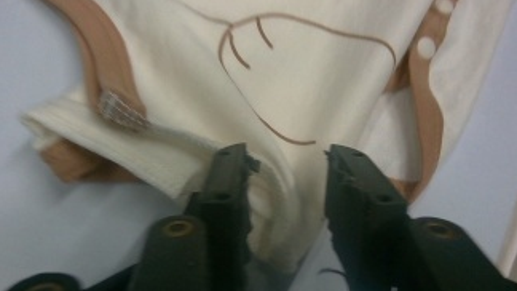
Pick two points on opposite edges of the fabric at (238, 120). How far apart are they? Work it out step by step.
Physical size ≈ 15.7 cm
Edges: (24, 120), (465, 120)
Size in the image = 465 - 24 = 441 px
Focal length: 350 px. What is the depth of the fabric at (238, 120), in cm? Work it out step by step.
Depth = focal length × physical size / size in the image = 350 × 15.7 / 441 = 12.5 cm
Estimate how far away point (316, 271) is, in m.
0.112
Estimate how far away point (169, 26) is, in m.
0.124
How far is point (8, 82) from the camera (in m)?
0.119
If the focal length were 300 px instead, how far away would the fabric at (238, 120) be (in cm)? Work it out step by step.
Depth = focal length × physical size / size in the image = 300 × 15.7 / 441 = 10.7 cm
